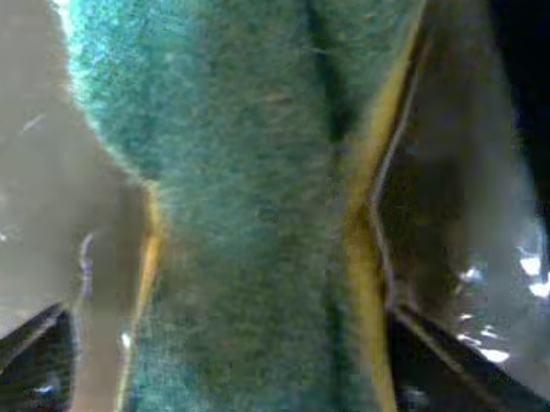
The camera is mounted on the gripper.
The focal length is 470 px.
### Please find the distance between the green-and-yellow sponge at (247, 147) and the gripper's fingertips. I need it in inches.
The gap is 1.6 inches.

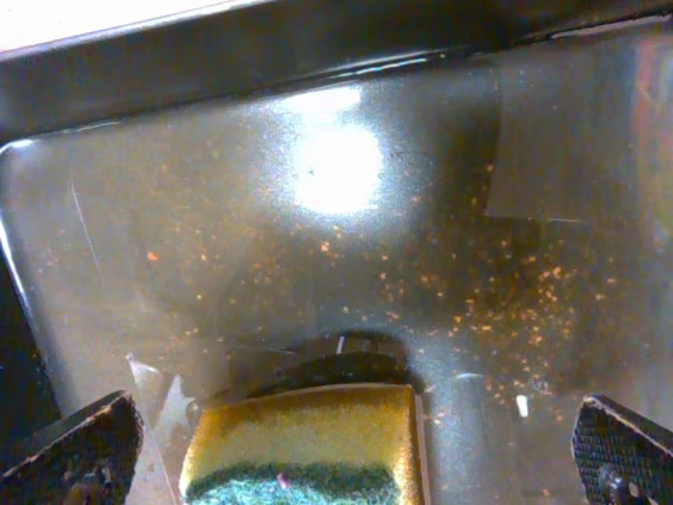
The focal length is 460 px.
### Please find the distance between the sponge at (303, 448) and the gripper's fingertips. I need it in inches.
The gap is 0.6 inches.

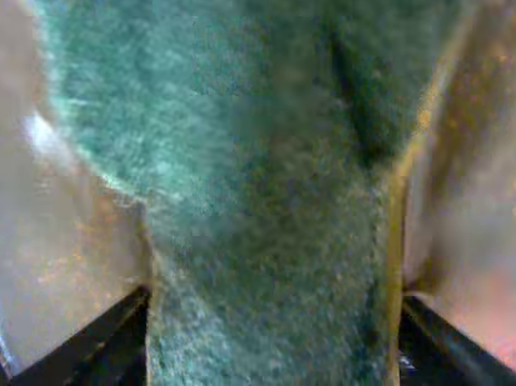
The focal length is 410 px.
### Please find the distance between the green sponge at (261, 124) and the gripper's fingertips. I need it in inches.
The gap is 1.8 inches.

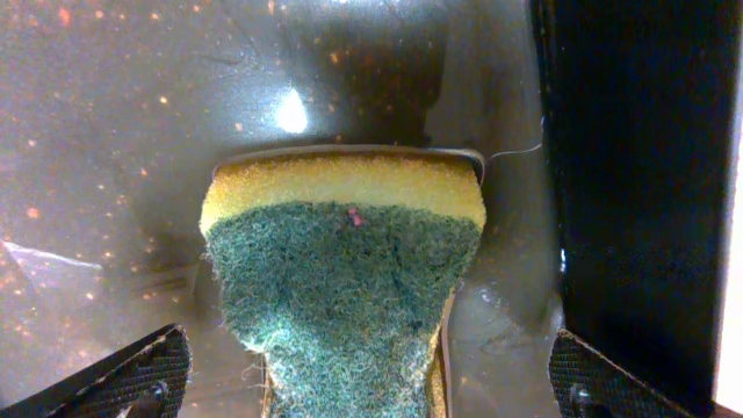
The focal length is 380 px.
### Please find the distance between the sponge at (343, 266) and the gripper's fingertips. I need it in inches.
The gap is 1.2 inches.

